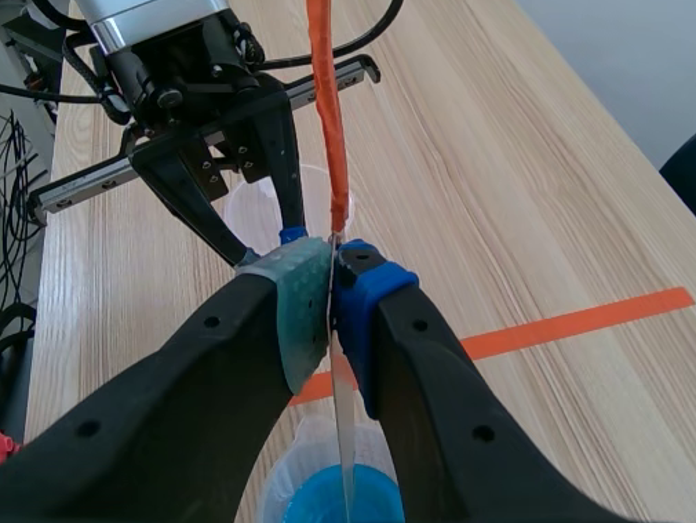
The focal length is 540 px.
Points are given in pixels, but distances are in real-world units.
Input: Please determine how far apart the spot at pixel (462, 458) and the spot at pixel (512, 196) are.
Output: 49 cm.
Input: Please determine how far apart the spot at pixel (32, 398) and the spot at pixel (520, 189) are.
Output: 45 cm.
Input: Please determine how far apart the spot at pixel (585, 116) and the spot at pixel (494, 47) are.
Output: 16 cm.
Input: Farther one, the spot at pixel (494, 47) or the spot at pixel (520, 189)?
Output: The spot at pixel (494, 47).
